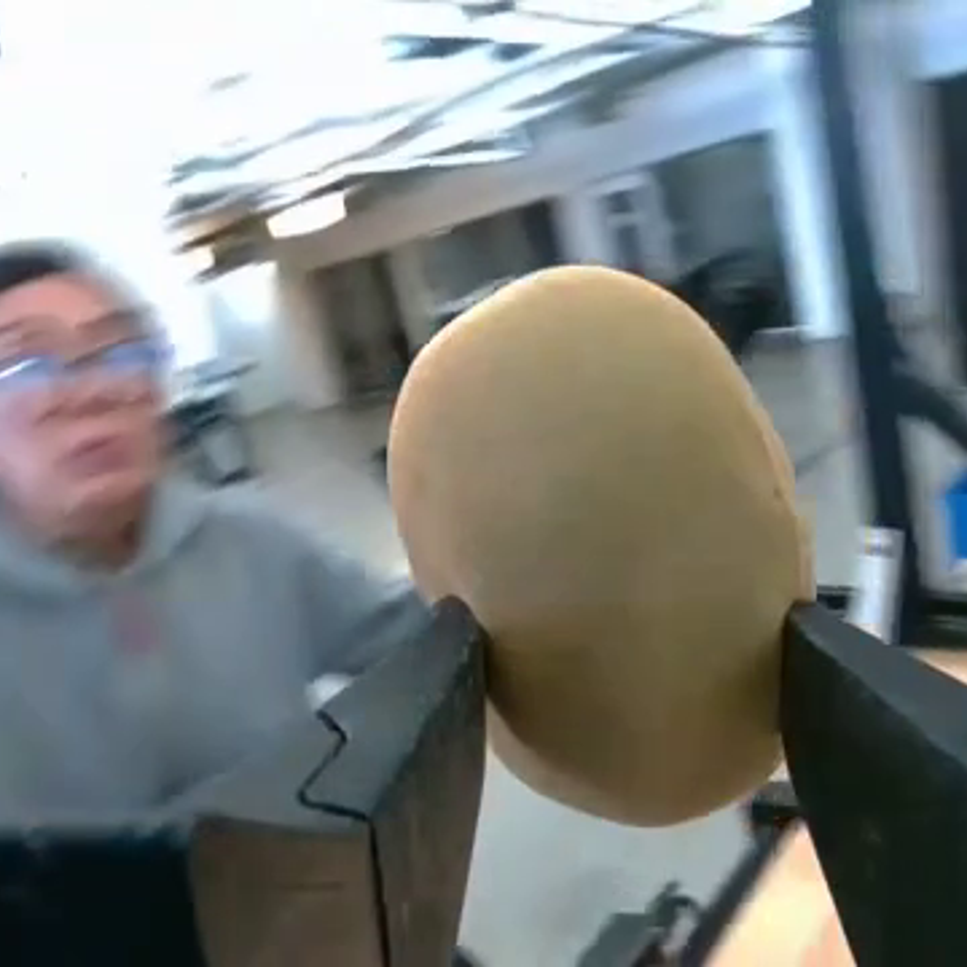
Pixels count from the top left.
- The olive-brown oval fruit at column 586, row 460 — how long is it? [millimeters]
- approximately 65 mm
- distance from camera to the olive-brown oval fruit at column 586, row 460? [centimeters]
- approximately 9.1 cm
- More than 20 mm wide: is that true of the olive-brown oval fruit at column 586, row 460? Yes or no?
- yes
